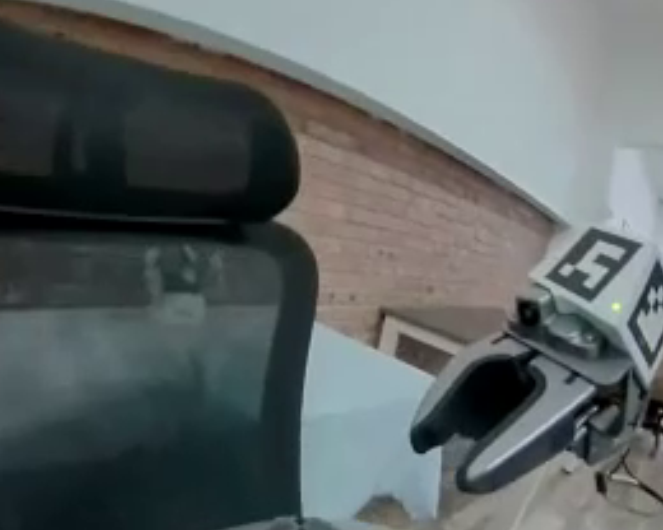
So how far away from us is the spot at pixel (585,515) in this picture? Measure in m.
1.318
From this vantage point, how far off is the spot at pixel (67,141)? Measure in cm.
24.6
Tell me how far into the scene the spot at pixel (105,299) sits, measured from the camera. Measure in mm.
293
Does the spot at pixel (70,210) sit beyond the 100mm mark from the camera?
yes
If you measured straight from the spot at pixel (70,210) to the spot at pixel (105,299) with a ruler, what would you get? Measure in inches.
3.1
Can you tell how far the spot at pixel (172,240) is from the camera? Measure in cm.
34.1
